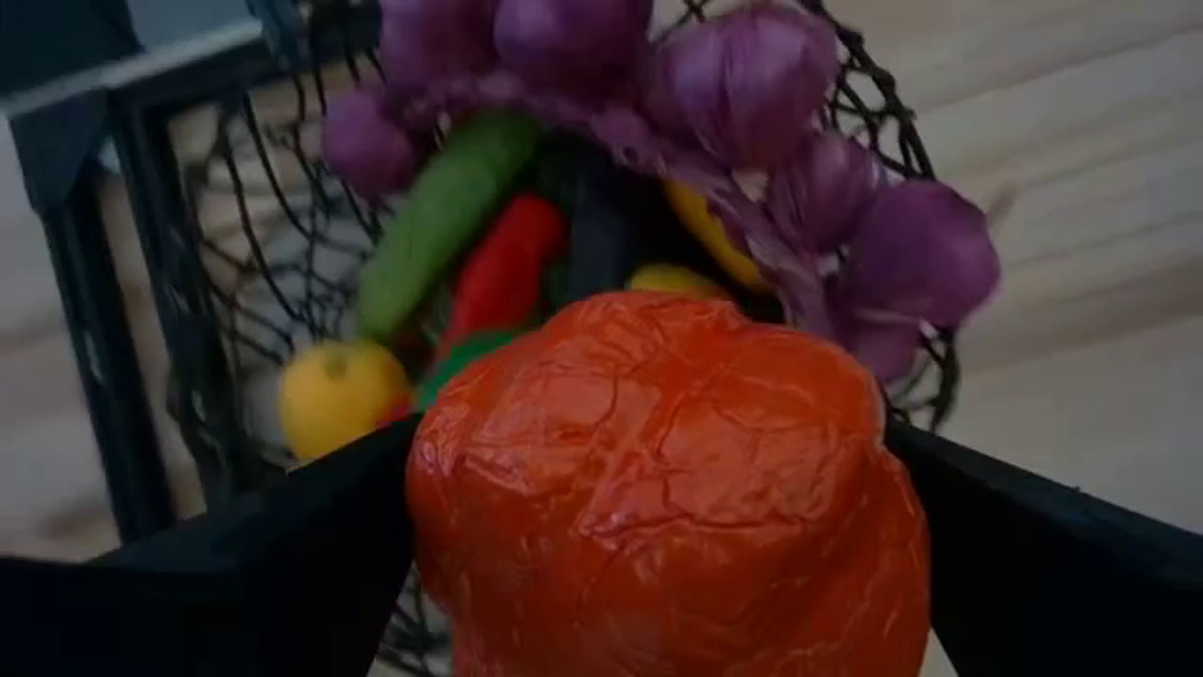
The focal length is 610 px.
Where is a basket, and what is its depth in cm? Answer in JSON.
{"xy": [260, 237], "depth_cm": 34.4}
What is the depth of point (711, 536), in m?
0.066
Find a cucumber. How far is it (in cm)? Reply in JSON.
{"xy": [470, 175], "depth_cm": 25.9}
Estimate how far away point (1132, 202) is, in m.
0.318
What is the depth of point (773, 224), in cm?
20.4
